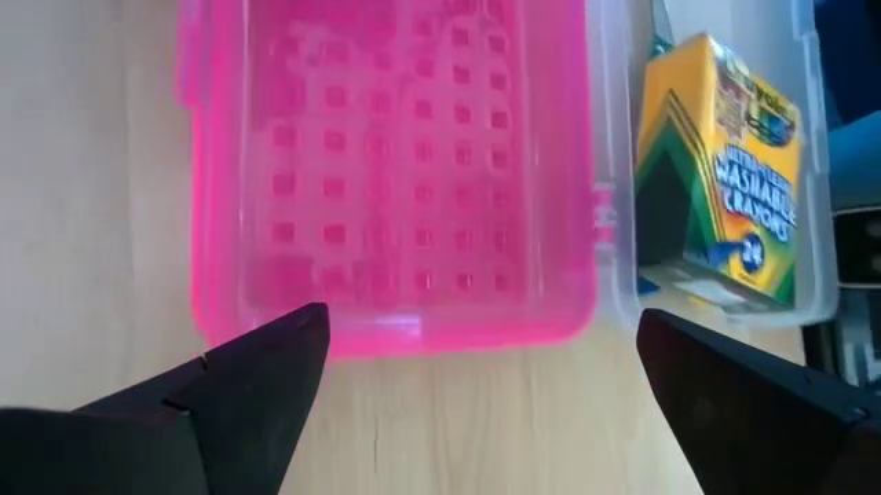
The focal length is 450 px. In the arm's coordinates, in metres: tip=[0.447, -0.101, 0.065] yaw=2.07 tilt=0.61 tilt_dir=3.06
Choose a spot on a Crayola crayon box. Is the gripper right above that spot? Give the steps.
Crayola crayon box: pixel (708, 128)
Spot straight below the gripper: (410, 326)
Offset right in the picture ~ 0.114 m
Offset up in the picture ~ 0.080 m
Picture right, in the arm's axes = (cos(yaw), sin(yaw)) = (cos(2.07), sin(2.07)) = (-0.479, 0.878)
Picture up, in the arm's axes = (-sin(yaw), cos(yaw)) = (-0.878, -0.479)
Move = offset right * picture right + offset up * picture up = 0.114 * (-0.479, 0.878) + 0.080 * (-0.878, -0.479) = (-0.125, 0.062) m
Target = tip + move = (0.447, -0.101) + (-0.125, 0.062) = (0.322, -0.039) m
Distance to move = sqrt((-0.125)**2 + 0.062**2) = 0.140 m
Lined up (within 0.02 m)? 0.140 >= 0.02, so no
